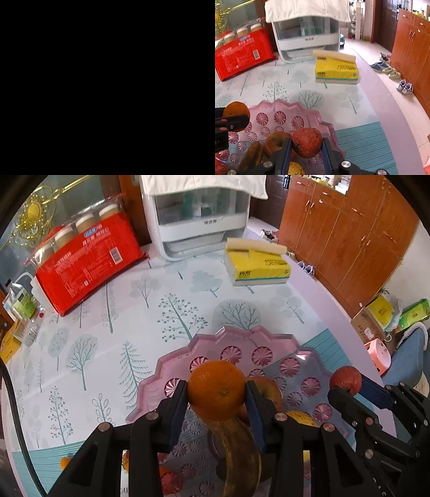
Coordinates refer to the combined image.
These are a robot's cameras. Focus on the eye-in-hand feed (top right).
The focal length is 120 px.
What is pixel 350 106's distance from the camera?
1.056 ft

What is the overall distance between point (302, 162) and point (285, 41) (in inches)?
15.51

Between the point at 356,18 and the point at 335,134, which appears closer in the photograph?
the point at 335,134

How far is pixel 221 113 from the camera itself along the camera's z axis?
13.4cm

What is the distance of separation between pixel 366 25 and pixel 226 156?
347.8 cm

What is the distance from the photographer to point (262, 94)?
1.193 ft

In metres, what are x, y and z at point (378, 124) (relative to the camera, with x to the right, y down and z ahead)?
(0.146, 0.087, 0.276)

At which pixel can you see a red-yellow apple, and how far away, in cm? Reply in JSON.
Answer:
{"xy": [275, 142], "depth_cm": 18.1}

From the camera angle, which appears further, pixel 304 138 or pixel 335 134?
pixel 335 134

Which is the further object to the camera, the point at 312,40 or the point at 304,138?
the point at 312,40

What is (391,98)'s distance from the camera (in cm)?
34.7

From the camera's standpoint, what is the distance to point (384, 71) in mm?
1787

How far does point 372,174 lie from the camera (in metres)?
0.063

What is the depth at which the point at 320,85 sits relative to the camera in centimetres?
38.8

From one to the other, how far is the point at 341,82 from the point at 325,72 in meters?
0.061

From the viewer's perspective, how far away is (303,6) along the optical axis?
34.4cm

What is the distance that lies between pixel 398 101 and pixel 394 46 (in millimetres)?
991

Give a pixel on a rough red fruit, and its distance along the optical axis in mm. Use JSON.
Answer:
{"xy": [307, 142], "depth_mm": 98}

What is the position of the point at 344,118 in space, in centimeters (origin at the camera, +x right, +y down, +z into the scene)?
(5.5, 7.5, 29.3)
